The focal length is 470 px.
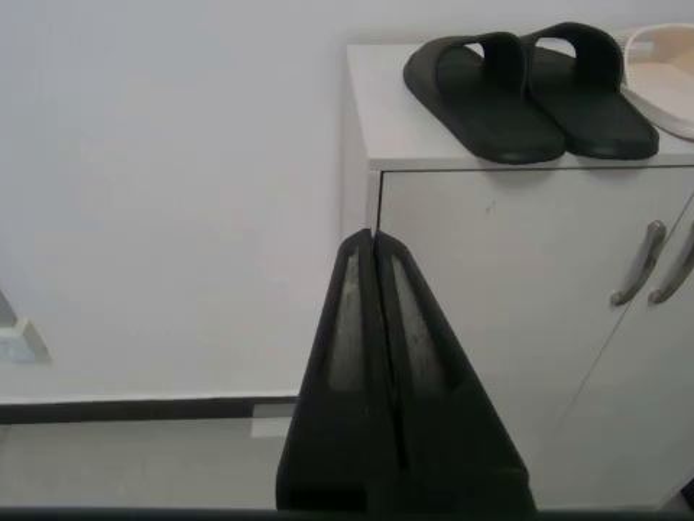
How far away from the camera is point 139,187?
0.678 m

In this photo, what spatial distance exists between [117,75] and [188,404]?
27.13 inches

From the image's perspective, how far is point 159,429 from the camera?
1015 mm

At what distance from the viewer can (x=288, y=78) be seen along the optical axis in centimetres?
60.2

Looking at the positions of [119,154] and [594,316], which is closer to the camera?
[594,316]

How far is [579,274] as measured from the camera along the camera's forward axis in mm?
450

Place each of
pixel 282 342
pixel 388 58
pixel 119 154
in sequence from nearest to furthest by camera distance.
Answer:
pixel 388 58 → pixel 119 154 → pixel 282 342

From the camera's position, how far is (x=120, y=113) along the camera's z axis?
610 mm

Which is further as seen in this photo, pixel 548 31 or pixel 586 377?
pixel 586 377

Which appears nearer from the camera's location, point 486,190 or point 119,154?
point 486,190

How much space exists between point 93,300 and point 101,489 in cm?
41.9

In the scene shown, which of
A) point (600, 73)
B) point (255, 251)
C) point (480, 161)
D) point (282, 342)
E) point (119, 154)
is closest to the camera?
point (480, 161)

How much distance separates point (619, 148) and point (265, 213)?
0.495 m

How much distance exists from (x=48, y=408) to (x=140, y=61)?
2.604 ft

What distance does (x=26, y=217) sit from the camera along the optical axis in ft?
2.272

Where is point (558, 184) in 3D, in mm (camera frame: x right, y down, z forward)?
(167, -60, 380)

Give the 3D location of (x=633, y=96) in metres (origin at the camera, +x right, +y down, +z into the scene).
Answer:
(0.261, -0.150, 0.437)

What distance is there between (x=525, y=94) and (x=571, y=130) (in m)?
0.075

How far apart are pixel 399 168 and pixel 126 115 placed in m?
0.438

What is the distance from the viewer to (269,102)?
2.025 ft

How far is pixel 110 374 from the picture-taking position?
3.062 ft

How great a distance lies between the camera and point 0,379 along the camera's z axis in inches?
36.24

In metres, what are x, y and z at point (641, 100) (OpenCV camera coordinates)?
(0.264, -0.144, 0.430)
